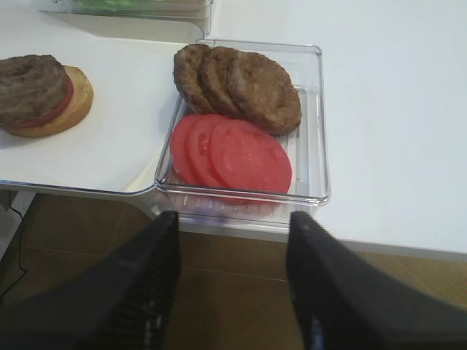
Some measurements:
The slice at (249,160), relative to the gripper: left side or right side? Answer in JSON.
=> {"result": "right"}
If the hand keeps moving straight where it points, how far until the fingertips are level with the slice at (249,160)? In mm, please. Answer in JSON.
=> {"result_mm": 180}
